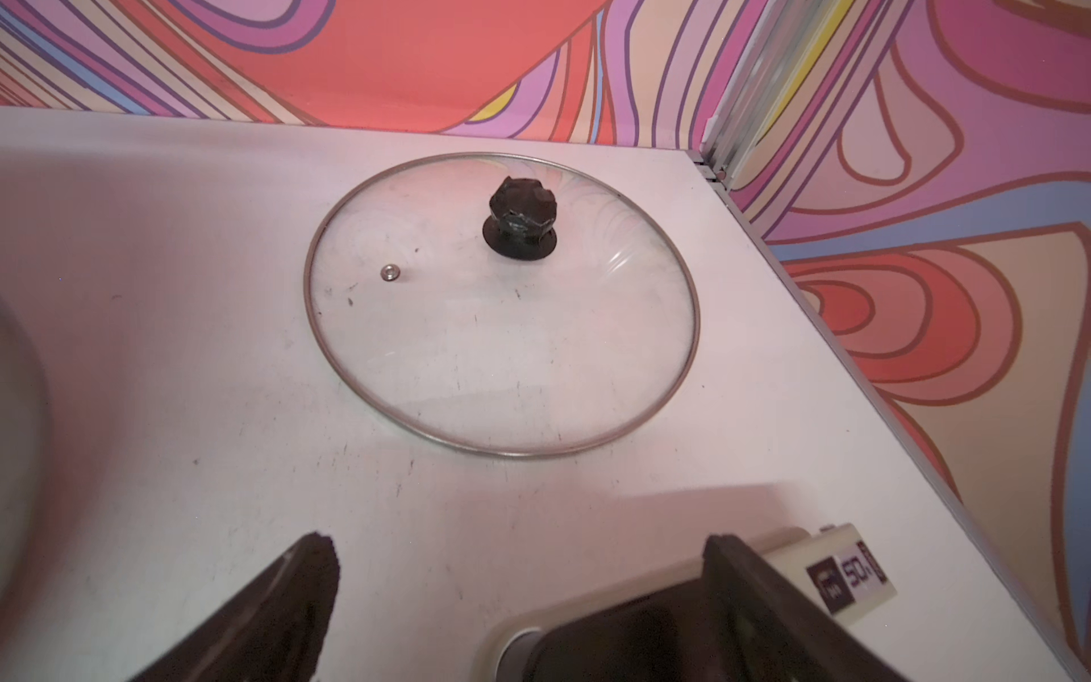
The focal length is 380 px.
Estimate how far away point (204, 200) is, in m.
0.248
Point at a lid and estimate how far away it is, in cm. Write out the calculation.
Location: (502, 296)
Edge pixels: (307, 265), (696, 343)
Size in pixels = √((696 - 307)² + (343 - 265)²) = 397 px
True size ≈ 24.3 cm
Distance = focal length × true size / size in pixels = 380 × 24.3 / 397 = 23.3 cm
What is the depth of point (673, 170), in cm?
37.9
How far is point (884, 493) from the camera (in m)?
0.205
